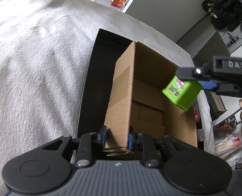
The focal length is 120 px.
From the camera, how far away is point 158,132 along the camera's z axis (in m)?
0.238

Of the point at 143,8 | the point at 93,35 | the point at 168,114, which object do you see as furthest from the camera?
the point at 143,8

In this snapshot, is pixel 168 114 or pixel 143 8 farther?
pixel 143 8

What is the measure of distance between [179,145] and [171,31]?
187.1 centimetres

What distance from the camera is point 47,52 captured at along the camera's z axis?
222 millimetres

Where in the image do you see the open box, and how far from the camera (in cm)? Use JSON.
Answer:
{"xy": [150, 96], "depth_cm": 27.3}

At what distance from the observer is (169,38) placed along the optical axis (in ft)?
5.145

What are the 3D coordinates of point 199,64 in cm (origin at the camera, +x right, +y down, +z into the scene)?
(67.8, -29.0, 81.5)

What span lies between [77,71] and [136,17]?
1.557m

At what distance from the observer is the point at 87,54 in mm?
275

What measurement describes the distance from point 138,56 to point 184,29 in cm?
175.1

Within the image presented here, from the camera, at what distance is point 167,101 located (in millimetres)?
275

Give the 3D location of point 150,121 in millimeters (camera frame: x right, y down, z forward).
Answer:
(64, 51, 248)

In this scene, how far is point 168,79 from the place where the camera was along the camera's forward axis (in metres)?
0.265

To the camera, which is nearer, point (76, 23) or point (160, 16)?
point (76, 23)

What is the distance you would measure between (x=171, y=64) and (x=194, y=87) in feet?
0.354

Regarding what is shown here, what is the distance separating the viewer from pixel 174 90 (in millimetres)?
157

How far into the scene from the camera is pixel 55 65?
22.0cm

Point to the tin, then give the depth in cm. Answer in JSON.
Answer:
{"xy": [182, 91], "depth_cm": 14.8}
